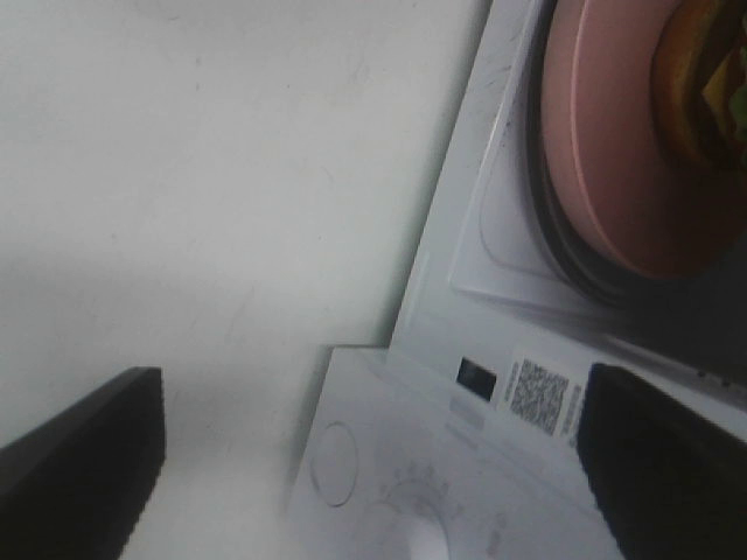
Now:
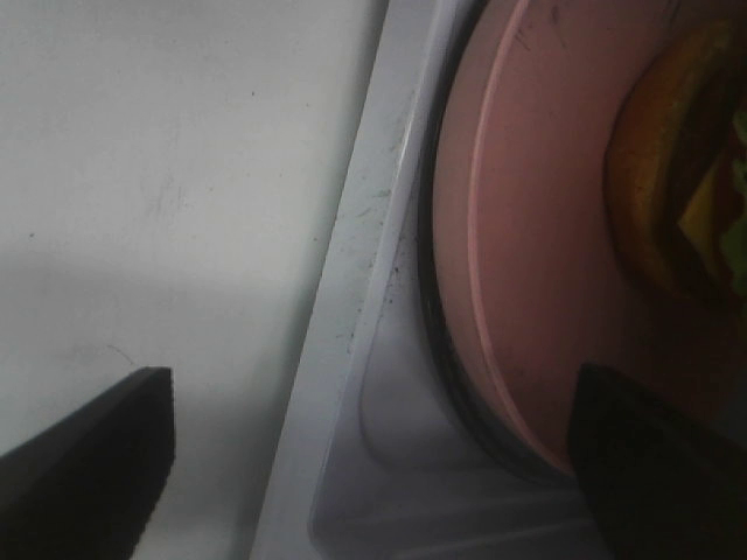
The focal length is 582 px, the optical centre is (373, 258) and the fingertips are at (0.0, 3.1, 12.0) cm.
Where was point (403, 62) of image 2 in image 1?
out of view
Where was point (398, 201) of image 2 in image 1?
[516, 74]
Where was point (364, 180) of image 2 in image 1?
[489, 63]
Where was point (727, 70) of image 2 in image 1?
out of view
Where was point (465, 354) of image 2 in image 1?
[559, 171]
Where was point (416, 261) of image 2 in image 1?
[522, 118]
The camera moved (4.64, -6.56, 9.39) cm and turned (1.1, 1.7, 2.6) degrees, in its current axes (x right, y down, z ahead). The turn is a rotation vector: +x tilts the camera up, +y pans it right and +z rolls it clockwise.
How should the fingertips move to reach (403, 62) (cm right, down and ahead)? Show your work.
Match in image 1: out of view, so can't triangulate
Estimated depth ~ 19.4 cm
Right of the camera = (x - centre x) * depth / focal length = (403 - 373) * 19.4 / 582 = 1.0 cm
Down from the camera = (y - centre y) * depth / focal length = (62 - 258) * 19.4 / 582 = -6.5 cm
From the fingertips = (right, down, depth) - fingertips = (1.0, -6.5, 19.4) - (0.0, 3.1, 12.0) = (1.0, -9.6, 7.4) cm
If I closed now, would that point be between the fingertips? no
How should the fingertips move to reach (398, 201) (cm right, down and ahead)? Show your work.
Match in image 1: (516, 74)
Lens distortion: small
With the camera's turn undone = (516, 74) rotated by (-1.1, -1.7, -2.6) degrees = (489, 82)
Shift in y = 82 - 201 = -119 px
Pixels from centre = 82 - 258 = -176 px
Depth = (focal length * move down - pixels from centre * move ahead) / shift = (582 * (-6.56) - (-176) * 9.39) / (-119) = (-3817.92 - (-1652.64)) / (-119) = -2165.28 / (-119) = 18.2 cm
Right of the camera = (x - centre x) * depth / focal length = (398 - 373) * 18.2 / 582 = 0.8 cm
Down from the camera = (y - centre y) * depth / focal length = (201 - 258) * 18.2 / 582 = -1.8 cm
From the fingertips = (right, down, depth) - fingertips = (0.8, -1.8, 18.2) - (0.0, 3.1, 12.0) = (0.8, -4.9, 6.2) cm
If I closed now, would that point be between the fingertips? no
